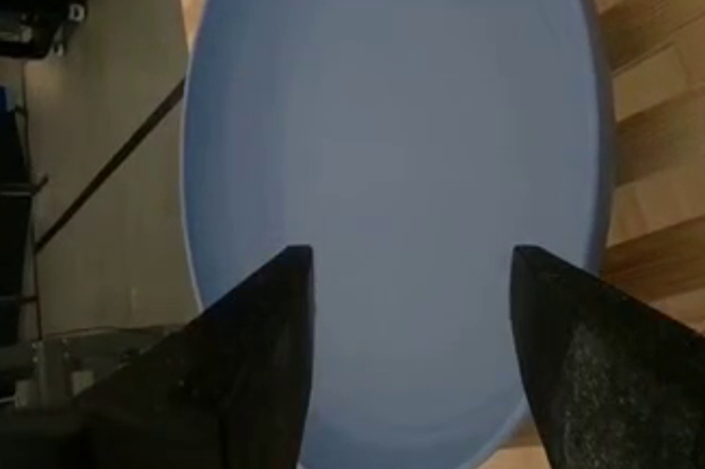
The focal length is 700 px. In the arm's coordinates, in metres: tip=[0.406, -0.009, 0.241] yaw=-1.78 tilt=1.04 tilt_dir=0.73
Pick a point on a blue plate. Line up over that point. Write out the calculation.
Blue plate: at (396, 102)
Going straight down, the gripper lands at: (688, 286)
Offset right in the image ≈ -0.081 m
Offset up in the image ≈ 0.057 m
Image right, in the arm's axes = (cos(yaw), sin(yaw)) = (cos(-1.78), sin(-1.78)) = (-0.208, -0.978)
Image up, in the arm's axes = (-sin(yaw), cos(yaw)) = (0.978, -0.208)
Move = offset right * image right + offset up * image up = -0.081 * (-0.208, -0.978) + 0.057 * (0.978, -0.208) = (0.073, 0.067) m
Target = tip + move = (0.406, -0.009) + (0.073, 0.067) = (0.479, 0.058) m
Length of the move = sqrt(0.073^2 + 0.067^2) = 0.099 m
Lined up already (within 0.02 m)? 0.099 >= 0.02, so no
